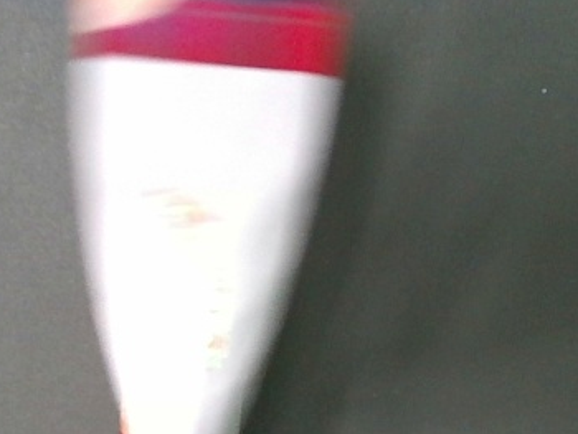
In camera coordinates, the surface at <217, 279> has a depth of 11.8 centimetres.
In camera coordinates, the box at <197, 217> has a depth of 11.7 centimetres.
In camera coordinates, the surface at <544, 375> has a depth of 21.8 centimetres.
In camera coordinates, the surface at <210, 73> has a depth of 11.5 centimetres.
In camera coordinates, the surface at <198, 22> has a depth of 11.4 centimetres.
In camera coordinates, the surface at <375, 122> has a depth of 19.6 centimetres.
